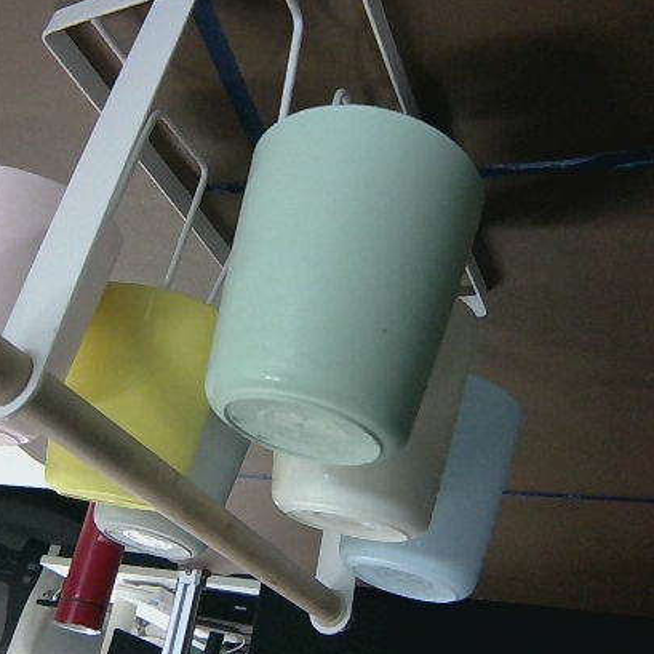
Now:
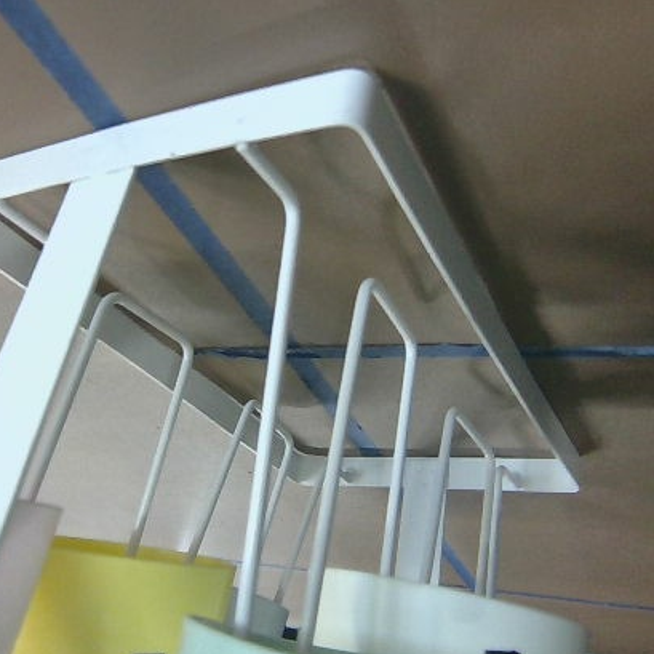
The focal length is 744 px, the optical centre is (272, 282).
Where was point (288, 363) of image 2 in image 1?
hidden
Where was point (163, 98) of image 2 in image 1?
out of view
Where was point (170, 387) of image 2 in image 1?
[184, 211]
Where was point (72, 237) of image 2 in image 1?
[161, 23]
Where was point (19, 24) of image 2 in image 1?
out of view
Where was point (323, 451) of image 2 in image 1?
hidden
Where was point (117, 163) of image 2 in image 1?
out of view
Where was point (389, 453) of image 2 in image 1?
hidden
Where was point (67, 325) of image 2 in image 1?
[166, 59]
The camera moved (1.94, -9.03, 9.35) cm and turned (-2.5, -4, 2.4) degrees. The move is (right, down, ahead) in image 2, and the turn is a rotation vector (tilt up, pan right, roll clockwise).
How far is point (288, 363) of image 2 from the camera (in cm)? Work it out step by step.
In image 1: hidden, so can't triangulate
Depth by eye ≈ 28.0 cm
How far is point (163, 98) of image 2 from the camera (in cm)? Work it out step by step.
In image 1: out of view, so can't triangulate
Depth by eye ≈ 16.7 cm
